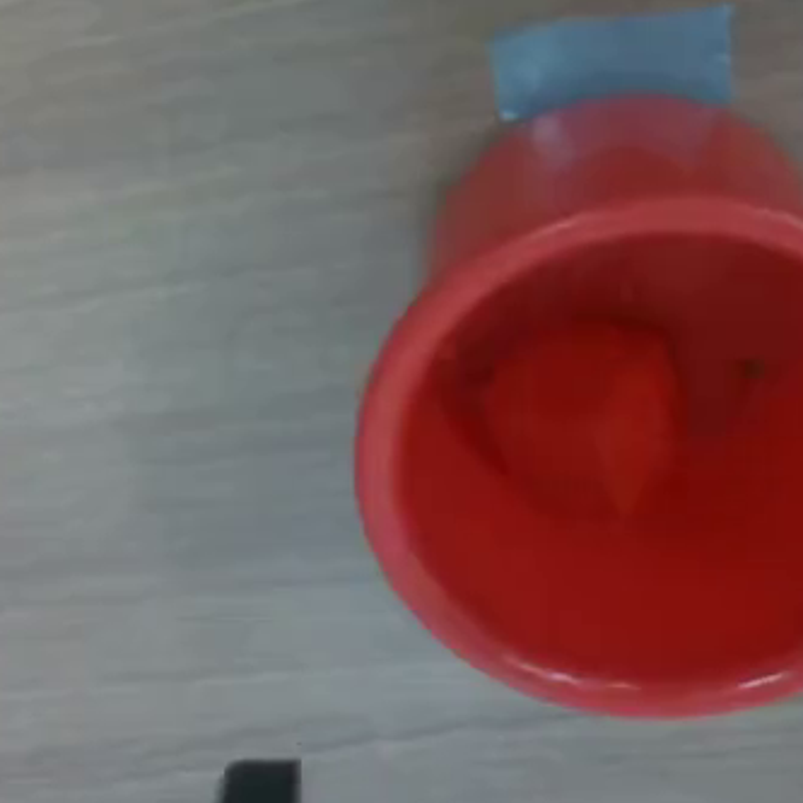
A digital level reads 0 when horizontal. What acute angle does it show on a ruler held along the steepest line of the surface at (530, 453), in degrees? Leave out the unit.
23
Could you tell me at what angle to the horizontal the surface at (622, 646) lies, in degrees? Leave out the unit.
86
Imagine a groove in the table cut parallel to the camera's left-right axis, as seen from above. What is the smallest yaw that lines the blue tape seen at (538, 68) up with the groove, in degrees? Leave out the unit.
6
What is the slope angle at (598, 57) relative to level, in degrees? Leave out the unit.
0
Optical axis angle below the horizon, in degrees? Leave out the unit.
60
